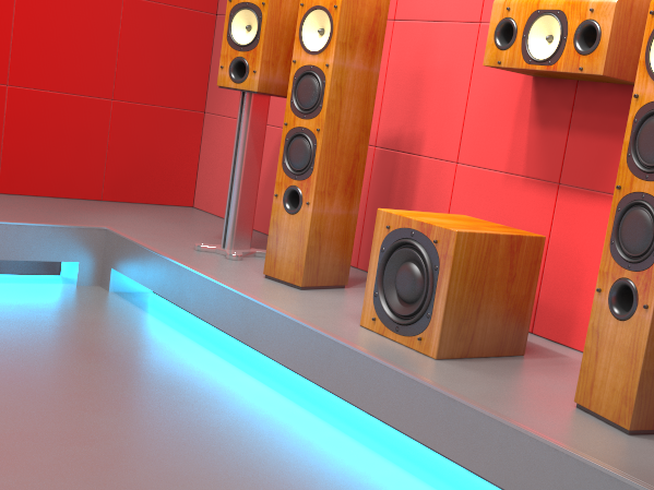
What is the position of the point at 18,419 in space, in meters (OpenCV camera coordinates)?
(-0.77, 0.44, 2.46)

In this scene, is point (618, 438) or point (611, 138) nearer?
point (618, 438)

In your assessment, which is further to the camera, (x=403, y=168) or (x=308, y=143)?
(x=403, y=168)

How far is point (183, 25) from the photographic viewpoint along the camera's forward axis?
4950 millimetres

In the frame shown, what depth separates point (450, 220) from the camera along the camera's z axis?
2796 mm

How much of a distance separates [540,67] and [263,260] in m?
1.44

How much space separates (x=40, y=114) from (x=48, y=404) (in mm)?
2374

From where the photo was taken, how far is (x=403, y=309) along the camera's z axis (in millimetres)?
2751

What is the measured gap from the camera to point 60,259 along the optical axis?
13.1 feet

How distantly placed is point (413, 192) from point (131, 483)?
1.85 metres

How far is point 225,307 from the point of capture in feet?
10.6

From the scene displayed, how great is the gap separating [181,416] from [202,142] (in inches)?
105

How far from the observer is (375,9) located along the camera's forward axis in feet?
10.8

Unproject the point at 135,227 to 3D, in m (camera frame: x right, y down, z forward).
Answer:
(-0.81, -0.07, 4.20)

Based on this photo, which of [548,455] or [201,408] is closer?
[548,455]

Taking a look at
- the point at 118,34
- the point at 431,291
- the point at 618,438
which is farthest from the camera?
the point at 118,34

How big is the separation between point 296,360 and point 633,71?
1.29 m

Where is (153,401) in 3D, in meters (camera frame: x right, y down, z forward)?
(-0.49, 0.44, 2.74)

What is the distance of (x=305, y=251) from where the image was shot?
10.9 feet

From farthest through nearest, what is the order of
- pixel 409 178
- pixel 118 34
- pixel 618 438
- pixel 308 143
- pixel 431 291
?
pixel 118 34, pixel 409 178, pixel 308 143, pixel 431 291, pixel 618 438

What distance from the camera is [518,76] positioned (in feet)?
10.7

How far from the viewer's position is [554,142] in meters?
3.11

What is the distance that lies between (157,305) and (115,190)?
1.19 meters
